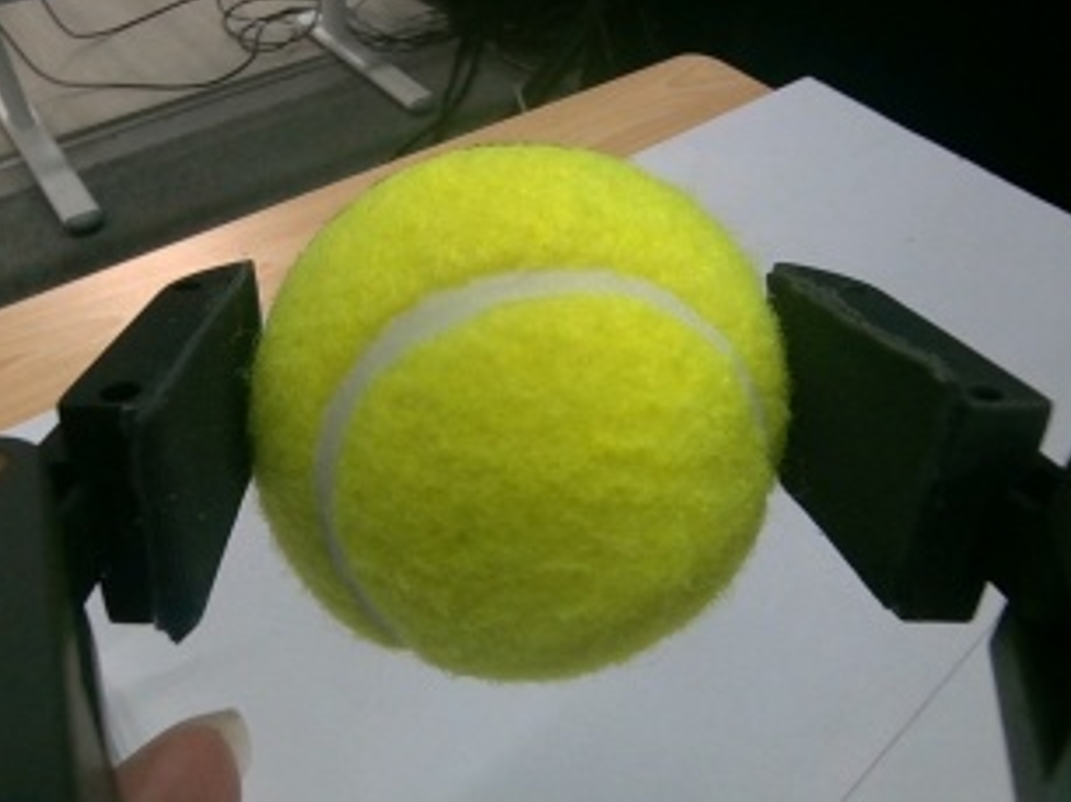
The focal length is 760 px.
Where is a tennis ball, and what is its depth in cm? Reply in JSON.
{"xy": [519, 372], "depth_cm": 7.9}
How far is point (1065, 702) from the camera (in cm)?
6.7
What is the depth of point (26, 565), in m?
0.06
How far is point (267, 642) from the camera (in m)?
0.26
